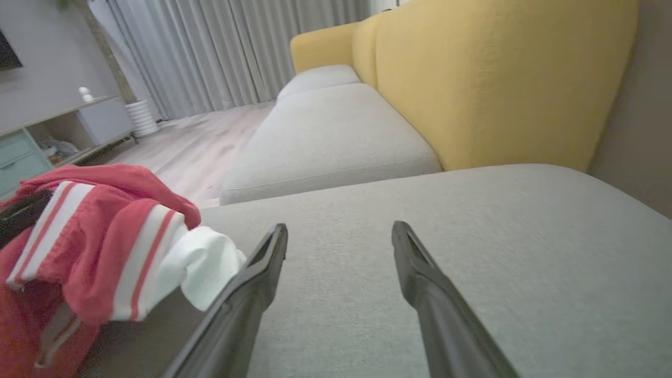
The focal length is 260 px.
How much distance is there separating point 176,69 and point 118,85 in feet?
2.61

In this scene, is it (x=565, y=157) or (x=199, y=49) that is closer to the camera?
(x=565, y=157)

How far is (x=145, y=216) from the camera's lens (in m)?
0.16

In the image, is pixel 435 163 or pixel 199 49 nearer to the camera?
pixel 435 163

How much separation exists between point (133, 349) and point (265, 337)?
134 millimetres

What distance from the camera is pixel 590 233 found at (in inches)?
10.92

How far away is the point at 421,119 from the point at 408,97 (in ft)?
0.52

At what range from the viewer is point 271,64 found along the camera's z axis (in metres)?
3.31

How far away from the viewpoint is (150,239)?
0.16 meters

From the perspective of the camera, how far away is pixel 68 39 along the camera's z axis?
231.2 centimetres

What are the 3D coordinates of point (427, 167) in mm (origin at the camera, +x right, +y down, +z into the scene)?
(216, -102, 614)

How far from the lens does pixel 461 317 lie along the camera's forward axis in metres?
0.07

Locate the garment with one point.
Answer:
[89,231]

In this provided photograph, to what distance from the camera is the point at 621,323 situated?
197 millimetres

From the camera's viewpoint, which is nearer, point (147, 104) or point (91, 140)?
point (91, 140)

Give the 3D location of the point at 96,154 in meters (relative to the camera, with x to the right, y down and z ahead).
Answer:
(-2.404, -0.560, 2.520)

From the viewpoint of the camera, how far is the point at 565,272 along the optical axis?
0.795 ft

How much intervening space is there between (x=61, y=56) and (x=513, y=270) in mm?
3676
